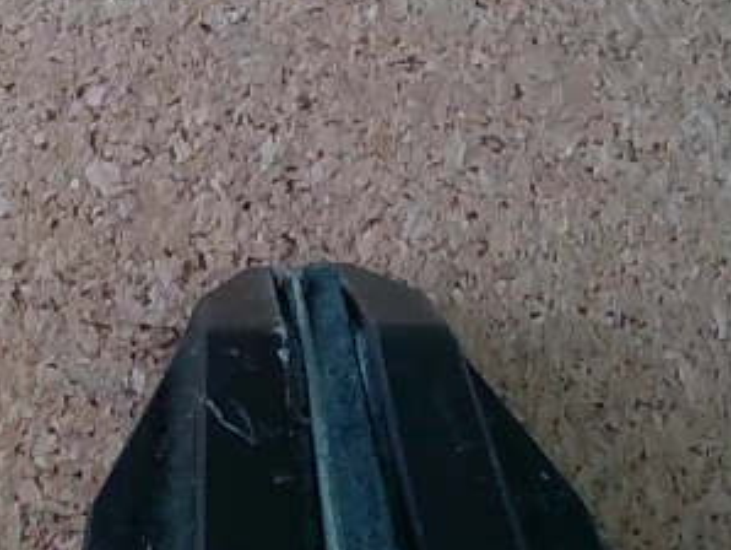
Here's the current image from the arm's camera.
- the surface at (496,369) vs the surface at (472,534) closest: The surface at (472,534)
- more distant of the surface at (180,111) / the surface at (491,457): The surface at (180,111)
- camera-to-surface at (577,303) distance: 112 mm
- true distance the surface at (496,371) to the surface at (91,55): 60 mm
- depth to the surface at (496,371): 109 mm
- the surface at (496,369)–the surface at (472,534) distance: 45 mm
